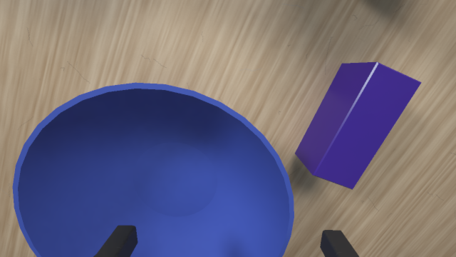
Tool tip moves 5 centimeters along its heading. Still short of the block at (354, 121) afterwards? nope
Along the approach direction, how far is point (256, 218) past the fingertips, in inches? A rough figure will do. around 2 inches
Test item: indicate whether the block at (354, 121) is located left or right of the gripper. right
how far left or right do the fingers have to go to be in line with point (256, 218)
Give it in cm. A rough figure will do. 2 centimeters right
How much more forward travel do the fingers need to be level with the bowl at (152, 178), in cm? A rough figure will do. around 7 centimeters
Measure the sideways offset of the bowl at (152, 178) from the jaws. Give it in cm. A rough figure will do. 7 centimeters left
